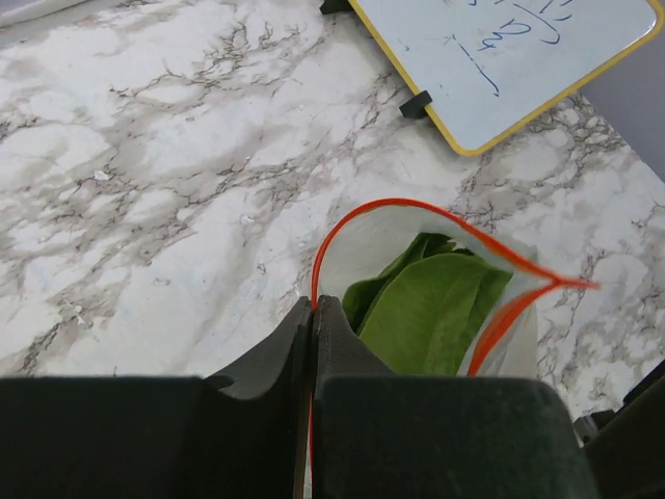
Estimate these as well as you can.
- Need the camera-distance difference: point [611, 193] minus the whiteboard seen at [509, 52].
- 8.4 centimeters.
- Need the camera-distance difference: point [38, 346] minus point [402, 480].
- 25.8 centimeters.
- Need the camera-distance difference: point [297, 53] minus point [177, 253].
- 8.9 centimeters.
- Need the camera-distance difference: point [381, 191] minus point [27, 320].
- 10.5 centimeters.
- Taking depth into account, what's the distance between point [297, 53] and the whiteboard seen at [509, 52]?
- 20.9 centimeters.
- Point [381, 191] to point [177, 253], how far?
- 19.4 centimeters.
